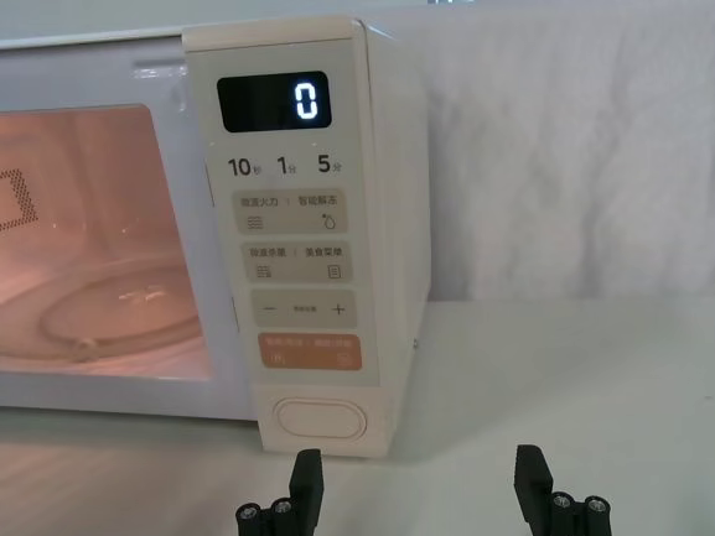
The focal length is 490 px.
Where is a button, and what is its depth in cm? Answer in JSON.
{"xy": [322, 417], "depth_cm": 28.8}
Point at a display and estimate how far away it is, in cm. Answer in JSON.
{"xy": [276, 102], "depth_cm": 21.8}
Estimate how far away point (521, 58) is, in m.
0.504
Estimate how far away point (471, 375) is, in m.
0.397
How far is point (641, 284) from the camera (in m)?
0.581
